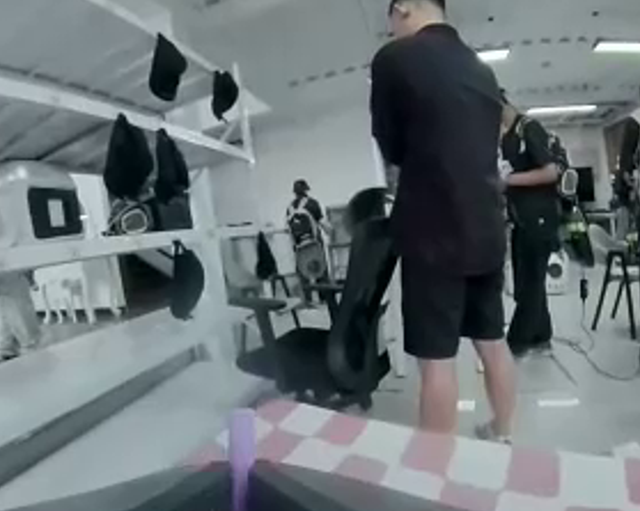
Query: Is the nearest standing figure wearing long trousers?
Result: No, black shorts.
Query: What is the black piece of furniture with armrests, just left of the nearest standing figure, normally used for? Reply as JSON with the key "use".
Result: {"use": "sitting"}
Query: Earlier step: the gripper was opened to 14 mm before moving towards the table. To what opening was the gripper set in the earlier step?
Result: 14 mm
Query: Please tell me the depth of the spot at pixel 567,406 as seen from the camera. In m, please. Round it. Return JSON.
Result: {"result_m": 1.6}
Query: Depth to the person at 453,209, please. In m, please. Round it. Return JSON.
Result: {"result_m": 1.0}
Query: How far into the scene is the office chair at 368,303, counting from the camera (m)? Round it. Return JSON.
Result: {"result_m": 1.3}
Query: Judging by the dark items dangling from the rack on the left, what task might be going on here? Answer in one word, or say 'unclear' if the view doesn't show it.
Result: Unclear
